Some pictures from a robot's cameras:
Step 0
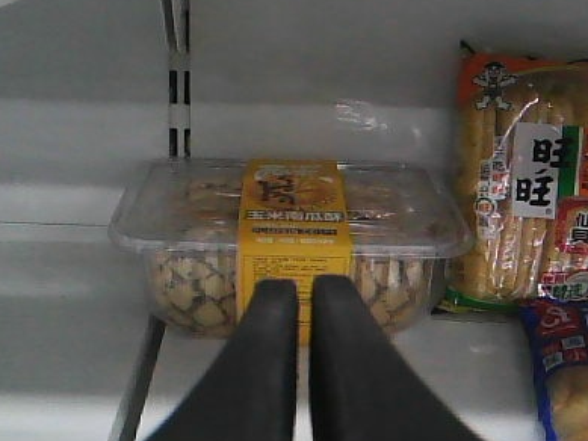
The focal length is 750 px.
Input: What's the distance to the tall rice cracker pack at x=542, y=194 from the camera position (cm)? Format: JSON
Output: {"result_cm": 55.3}
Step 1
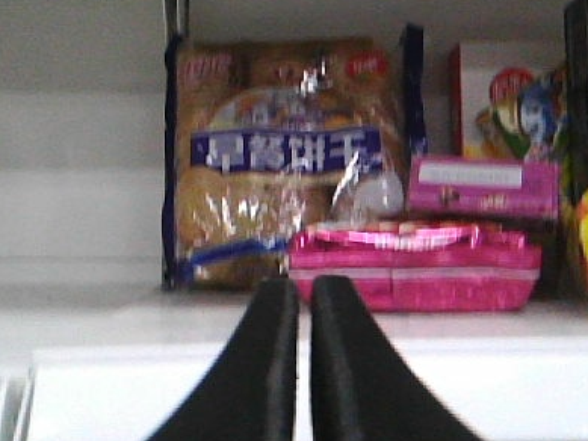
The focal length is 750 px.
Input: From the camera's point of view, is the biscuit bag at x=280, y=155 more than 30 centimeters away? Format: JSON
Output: {"result": true}
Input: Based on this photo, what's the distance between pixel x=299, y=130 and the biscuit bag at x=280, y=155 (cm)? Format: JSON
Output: {"result_cm": 2.5}
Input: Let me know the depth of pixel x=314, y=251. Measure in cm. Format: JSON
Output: {"result_cm": 36.8}
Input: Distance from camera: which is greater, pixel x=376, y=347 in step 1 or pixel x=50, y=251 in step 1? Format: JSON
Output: {"result": "pixel x=50, y=251 in step 1"}
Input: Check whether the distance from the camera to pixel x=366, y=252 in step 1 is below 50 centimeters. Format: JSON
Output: {"result": true}
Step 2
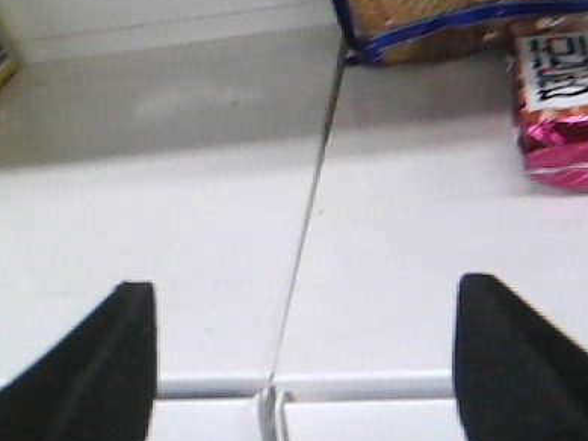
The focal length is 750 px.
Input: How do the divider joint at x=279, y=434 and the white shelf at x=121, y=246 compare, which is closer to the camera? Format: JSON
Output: {"result": "divider joint"}
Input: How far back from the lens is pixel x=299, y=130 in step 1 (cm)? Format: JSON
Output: {"result_cm": 54.2}
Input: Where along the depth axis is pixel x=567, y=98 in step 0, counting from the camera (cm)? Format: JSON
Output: {"result_cm": 54.6}
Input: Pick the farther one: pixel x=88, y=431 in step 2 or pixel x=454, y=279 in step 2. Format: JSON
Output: {"result": "pixel x=454, y=279 in step 2"}
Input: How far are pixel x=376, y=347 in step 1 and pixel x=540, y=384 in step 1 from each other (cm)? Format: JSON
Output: {"result_cm": 18.9}
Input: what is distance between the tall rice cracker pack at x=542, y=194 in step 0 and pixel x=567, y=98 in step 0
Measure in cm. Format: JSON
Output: {"result_cm": 7.3}
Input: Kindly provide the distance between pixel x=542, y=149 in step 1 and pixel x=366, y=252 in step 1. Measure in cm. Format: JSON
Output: {"result_cm": 23.7}
